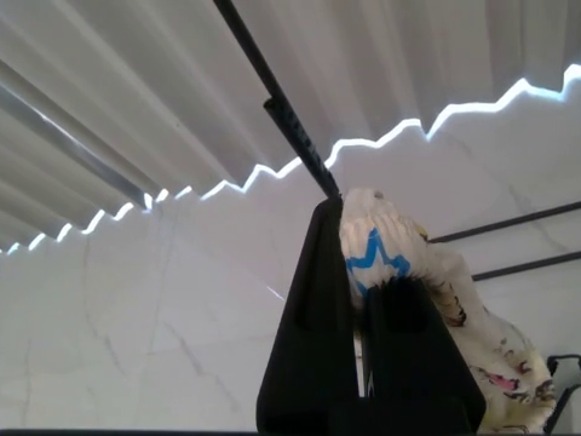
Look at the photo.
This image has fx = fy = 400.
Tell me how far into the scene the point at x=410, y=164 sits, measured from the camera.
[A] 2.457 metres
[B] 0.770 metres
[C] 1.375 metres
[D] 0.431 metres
[C] 1.375 metres
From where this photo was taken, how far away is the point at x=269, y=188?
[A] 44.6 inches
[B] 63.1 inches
[B] 63.1 inches
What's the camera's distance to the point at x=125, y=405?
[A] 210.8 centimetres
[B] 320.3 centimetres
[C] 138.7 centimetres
[C] 138.7 centimetres
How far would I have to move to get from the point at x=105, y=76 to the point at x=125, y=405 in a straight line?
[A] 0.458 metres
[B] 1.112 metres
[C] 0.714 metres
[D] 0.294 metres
[B] 1.112 metres
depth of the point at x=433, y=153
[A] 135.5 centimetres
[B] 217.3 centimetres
[A] 135.5 centimetres
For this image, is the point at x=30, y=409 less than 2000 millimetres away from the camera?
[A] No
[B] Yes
[B] Yes
